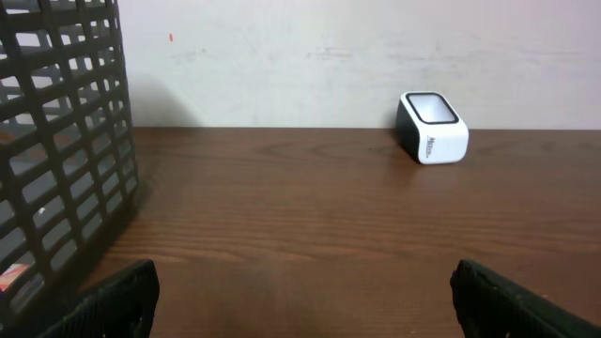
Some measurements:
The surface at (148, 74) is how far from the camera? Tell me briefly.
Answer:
0.548 metres or so.
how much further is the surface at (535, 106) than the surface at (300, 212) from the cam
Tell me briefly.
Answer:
by 0.245 metres
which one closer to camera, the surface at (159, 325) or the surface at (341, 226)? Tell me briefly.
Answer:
Looks like the surface at (159, 325).
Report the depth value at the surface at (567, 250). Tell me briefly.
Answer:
Roughly 0.337 metres from the viewpoint.
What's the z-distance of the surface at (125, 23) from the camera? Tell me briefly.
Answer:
It's 0.504 metres away.
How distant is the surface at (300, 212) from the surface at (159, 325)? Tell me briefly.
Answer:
About 0.191 metres.
